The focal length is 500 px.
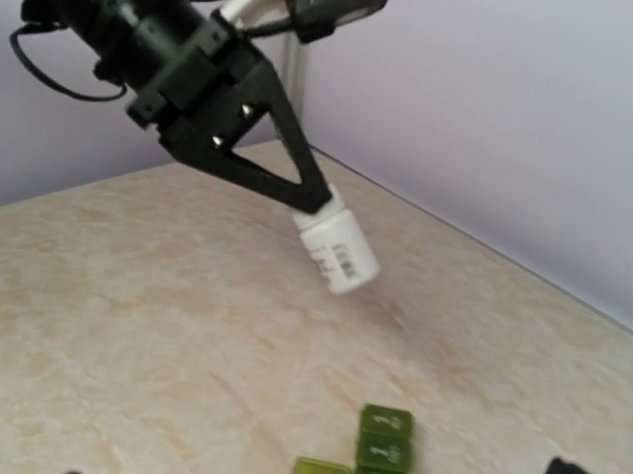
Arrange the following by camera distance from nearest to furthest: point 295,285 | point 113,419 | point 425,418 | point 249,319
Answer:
point 113,419, point 425,418, point 249,319, point 295,285

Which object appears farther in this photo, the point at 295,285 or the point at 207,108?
the point at 295,285

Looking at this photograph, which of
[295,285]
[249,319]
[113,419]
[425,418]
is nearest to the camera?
[113,419]

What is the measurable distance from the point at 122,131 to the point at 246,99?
1.949 ft

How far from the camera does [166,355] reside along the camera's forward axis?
1.451 feet

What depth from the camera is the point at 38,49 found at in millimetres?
608

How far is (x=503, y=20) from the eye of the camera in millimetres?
586

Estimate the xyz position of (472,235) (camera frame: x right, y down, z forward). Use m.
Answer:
(0.235, -0.003, 0.720)

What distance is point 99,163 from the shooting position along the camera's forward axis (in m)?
0.753

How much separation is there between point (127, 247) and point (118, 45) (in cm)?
37.4

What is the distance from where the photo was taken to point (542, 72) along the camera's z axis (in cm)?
56.8

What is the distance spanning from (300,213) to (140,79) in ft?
0.361

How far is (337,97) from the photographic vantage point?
0.862m

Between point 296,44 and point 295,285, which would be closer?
point 295,285

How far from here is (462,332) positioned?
508 mm

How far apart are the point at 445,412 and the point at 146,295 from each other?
315 millimetres

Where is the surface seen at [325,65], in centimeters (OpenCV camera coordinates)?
(2.5, -30.2, 86.1)

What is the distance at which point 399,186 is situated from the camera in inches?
31.76

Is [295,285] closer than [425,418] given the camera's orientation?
No

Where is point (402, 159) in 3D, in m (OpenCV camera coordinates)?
(0.143, -0.123, 0.788)

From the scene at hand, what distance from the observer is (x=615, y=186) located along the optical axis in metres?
0.537

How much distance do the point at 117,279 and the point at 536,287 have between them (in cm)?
49.1

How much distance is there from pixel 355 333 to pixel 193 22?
1.109 feet
